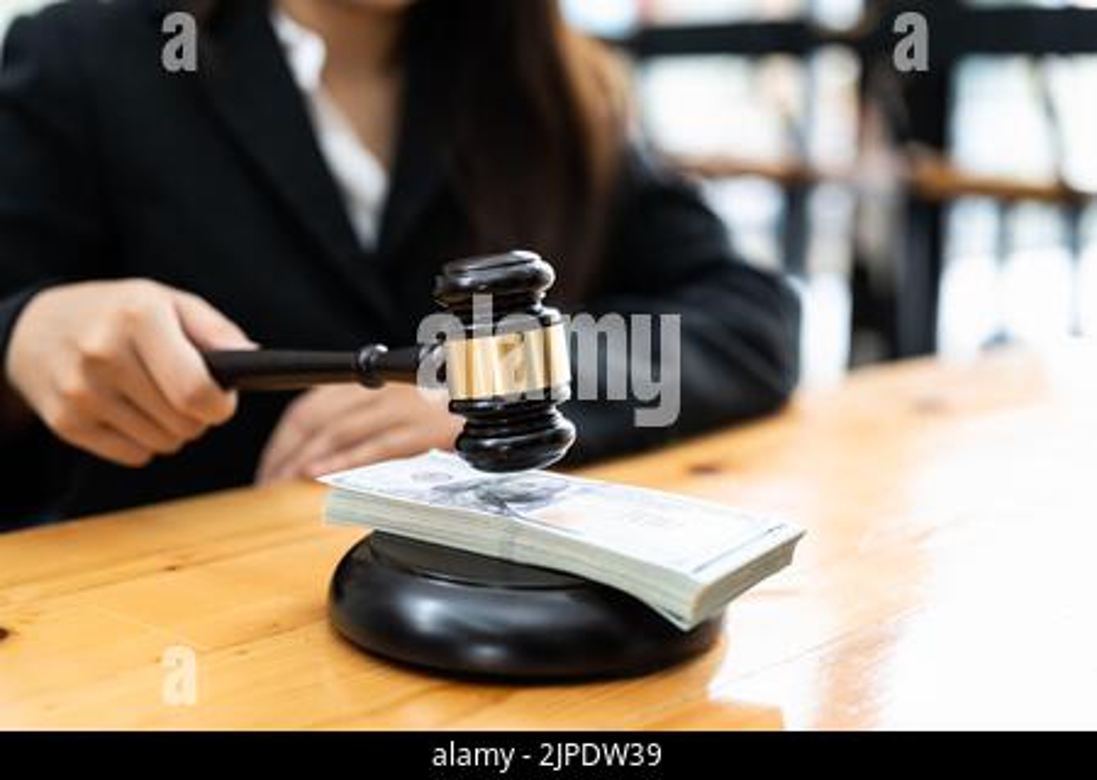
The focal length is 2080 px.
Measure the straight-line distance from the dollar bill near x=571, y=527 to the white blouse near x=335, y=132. Just about 480 millimetres.
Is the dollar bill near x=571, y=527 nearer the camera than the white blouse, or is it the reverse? The dollar bill, I think.
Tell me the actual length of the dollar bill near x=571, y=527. Probably 145 millimetres.
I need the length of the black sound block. It's about 113 millimetres long.
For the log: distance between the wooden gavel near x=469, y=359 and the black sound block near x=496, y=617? Roughly 81 millimetres.
